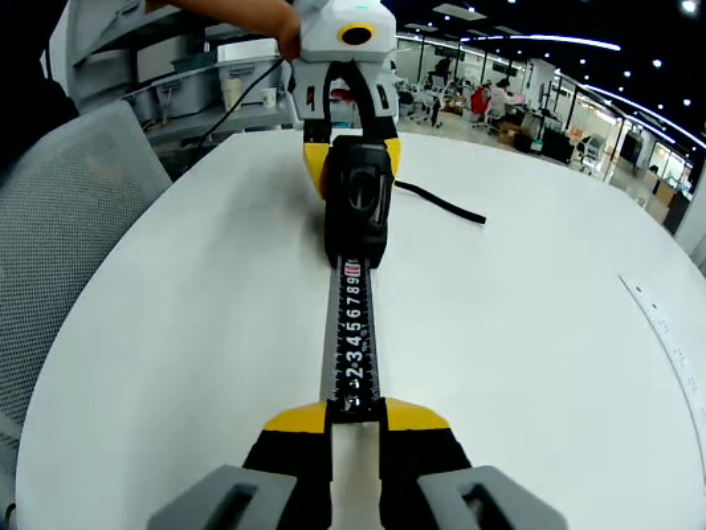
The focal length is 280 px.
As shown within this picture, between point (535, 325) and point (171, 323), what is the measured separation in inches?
10.20

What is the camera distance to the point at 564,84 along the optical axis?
3.602 m

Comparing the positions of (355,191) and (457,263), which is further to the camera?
(457,263)

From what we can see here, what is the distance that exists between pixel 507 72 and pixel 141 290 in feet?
22.356

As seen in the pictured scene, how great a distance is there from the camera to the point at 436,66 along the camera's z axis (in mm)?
4624

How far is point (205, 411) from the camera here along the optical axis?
4.68 inches

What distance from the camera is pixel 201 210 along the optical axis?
0.884 feet

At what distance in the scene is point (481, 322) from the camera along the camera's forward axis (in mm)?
175

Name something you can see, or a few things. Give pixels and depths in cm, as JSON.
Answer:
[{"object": "table", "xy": [527, 339], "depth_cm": 16.4}, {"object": "blade", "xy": [351, 327], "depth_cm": 15.7}, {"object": "tape measure", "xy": [358, 208], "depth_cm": 18.7}]

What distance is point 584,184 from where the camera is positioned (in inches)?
19.24

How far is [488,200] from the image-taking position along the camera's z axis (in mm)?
322

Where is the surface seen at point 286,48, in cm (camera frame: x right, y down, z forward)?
(-6.1, -19.6, 19.3)

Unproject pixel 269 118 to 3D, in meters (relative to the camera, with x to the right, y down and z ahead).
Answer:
(-0.310, -0.541, 0.905)

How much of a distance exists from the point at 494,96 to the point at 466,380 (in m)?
5.534

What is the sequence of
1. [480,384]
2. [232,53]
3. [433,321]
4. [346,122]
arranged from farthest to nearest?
[232,53] > [346,122] > [433,321] > [480,384]

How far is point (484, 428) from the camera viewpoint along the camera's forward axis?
0.119m

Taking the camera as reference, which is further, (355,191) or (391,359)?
(355,191)

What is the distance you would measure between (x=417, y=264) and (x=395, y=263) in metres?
0.018
